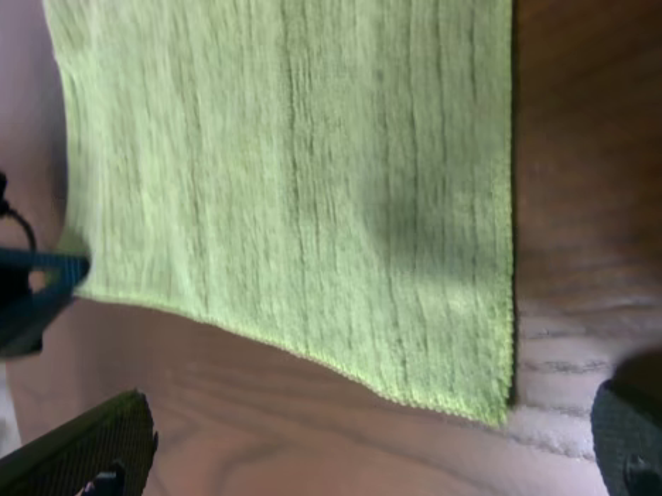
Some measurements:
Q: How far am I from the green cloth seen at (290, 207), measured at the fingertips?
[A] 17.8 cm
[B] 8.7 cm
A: B
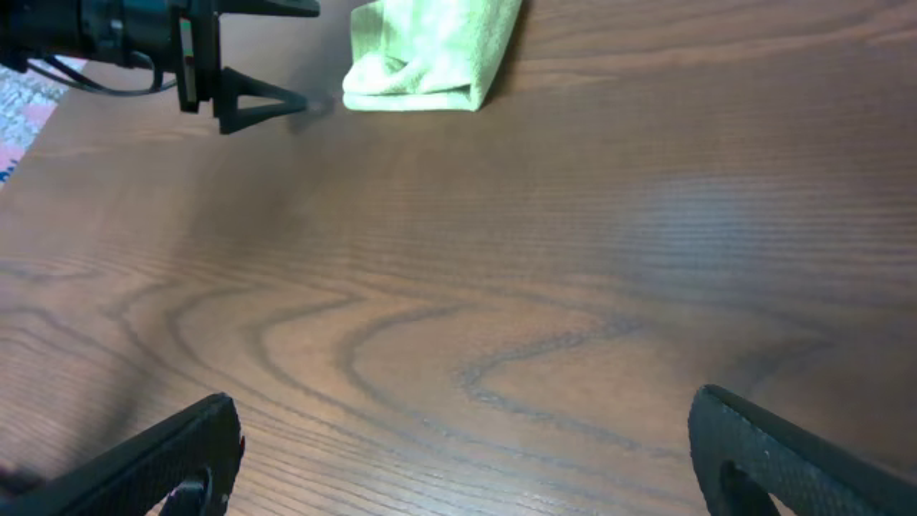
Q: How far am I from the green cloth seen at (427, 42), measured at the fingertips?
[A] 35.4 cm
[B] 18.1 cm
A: A
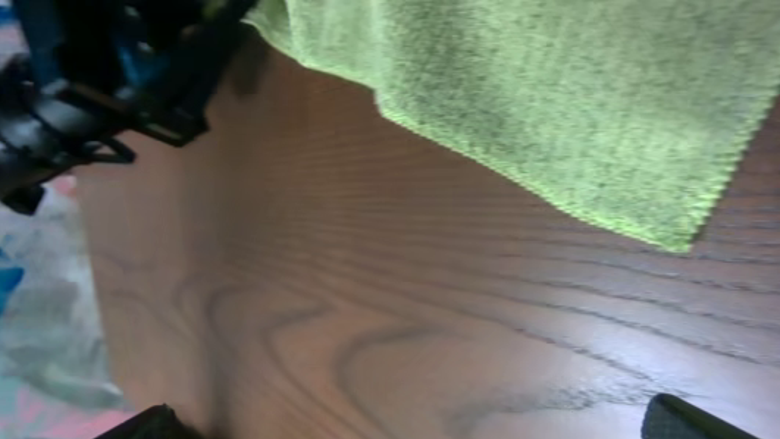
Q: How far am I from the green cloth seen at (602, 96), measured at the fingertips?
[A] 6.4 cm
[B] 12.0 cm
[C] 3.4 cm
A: B
